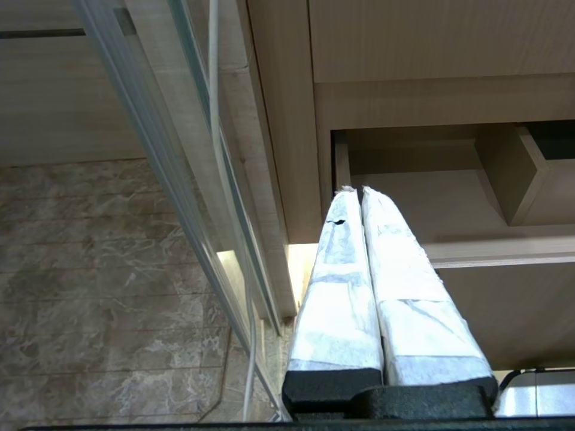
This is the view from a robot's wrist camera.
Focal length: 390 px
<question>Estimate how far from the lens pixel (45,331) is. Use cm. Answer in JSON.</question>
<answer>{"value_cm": 79.0}</answer>
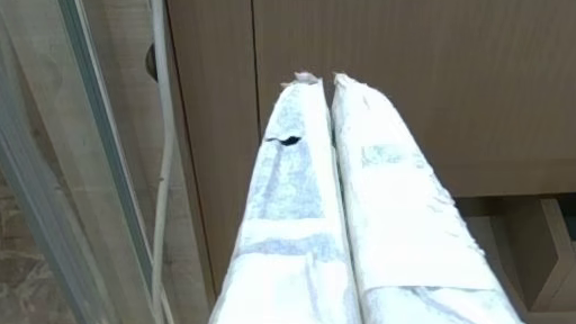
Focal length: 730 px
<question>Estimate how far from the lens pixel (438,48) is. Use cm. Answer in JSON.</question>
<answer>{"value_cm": 54.2}</answer>
